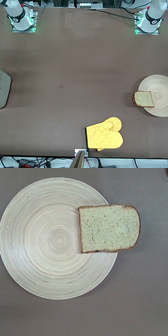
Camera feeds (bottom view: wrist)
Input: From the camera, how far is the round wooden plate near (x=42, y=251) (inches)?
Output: 21.9 in
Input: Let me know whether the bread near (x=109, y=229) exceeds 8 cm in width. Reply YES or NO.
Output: YES
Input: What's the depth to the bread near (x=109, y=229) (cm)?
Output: 49.6 cm
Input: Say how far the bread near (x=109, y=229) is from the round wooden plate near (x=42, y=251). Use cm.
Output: 18.1 cm
